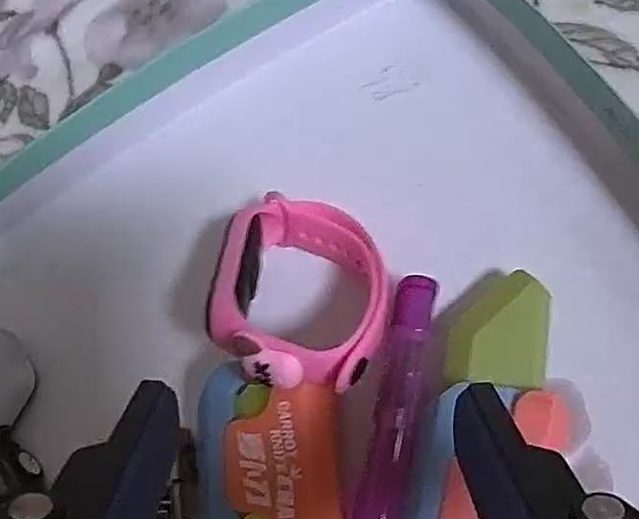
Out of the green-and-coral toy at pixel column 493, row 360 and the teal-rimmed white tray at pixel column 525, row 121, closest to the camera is the green-and-coral toy.
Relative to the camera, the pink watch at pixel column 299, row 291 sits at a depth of 8 inches.
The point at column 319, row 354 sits 6 inches from the camera.
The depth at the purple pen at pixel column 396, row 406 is 6 inches.
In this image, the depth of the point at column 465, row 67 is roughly 8 inches.
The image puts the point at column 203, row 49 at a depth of 8 inches.
